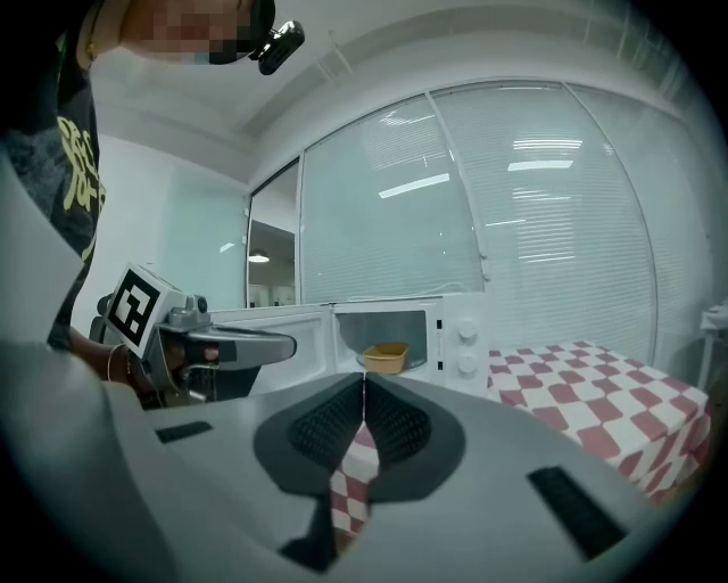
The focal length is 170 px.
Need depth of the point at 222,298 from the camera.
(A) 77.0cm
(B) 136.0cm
(B)
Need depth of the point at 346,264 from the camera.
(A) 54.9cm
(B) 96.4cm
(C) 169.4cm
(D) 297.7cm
(B)
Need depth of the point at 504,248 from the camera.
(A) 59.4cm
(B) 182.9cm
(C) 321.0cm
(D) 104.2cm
(A)
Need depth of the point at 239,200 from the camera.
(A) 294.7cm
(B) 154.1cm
(B)
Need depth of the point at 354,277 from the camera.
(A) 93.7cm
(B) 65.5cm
(A)
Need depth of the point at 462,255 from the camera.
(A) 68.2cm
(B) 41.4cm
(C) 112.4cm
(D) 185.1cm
(A)
